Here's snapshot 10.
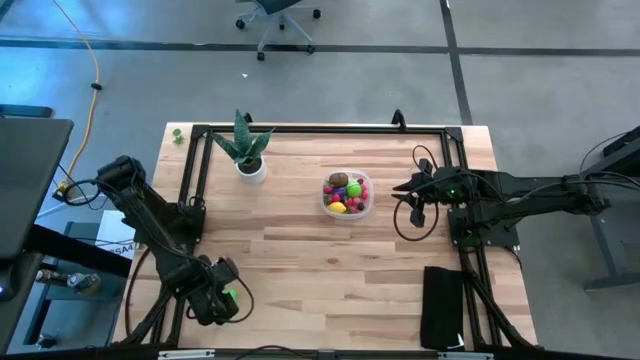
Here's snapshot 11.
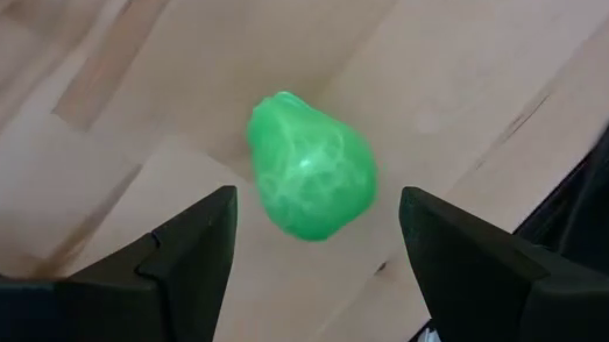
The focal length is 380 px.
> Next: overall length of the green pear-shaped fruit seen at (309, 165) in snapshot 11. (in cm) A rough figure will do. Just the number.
6
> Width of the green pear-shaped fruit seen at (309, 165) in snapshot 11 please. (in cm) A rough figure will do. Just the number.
4
